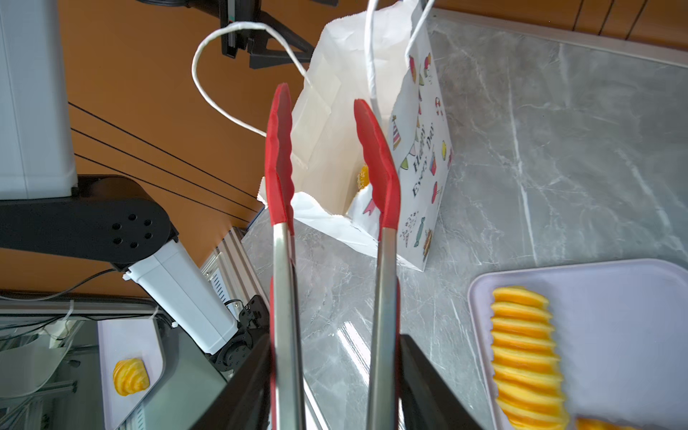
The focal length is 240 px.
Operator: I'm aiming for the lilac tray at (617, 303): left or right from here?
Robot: right
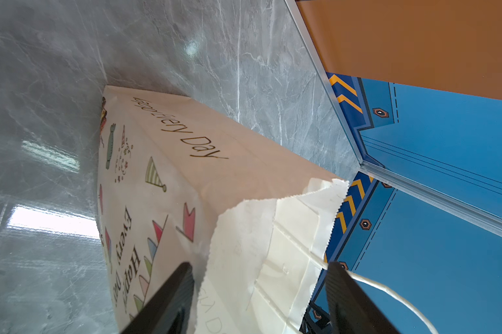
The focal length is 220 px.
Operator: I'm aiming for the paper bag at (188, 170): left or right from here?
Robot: left
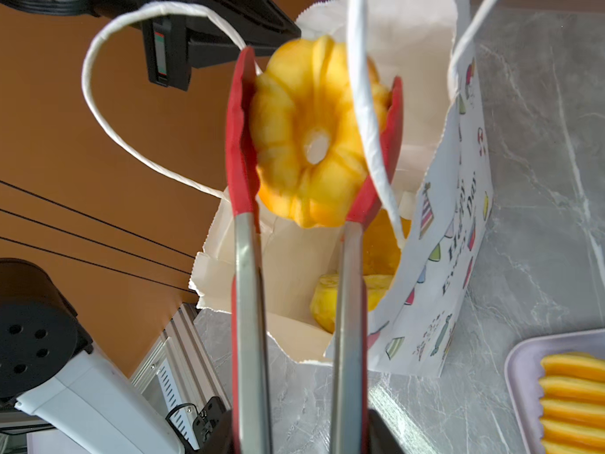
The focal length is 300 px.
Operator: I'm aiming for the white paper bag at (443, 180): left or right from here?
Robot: right
